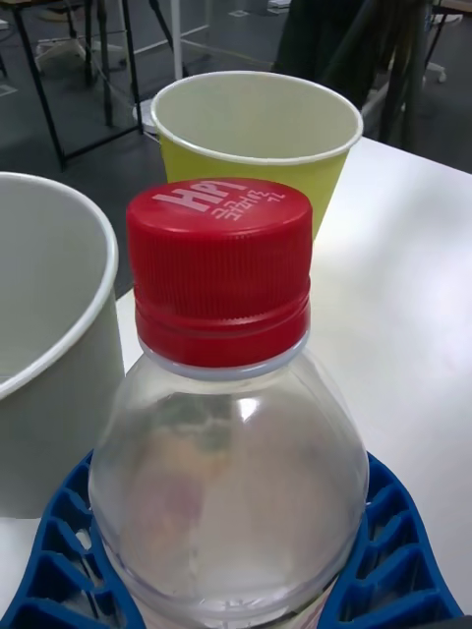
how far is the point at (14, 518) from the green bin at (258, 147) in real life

18.9 inches

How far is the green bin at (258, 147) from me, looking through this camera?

19.3 inches

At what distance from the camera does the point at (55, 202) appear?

11.1 inches

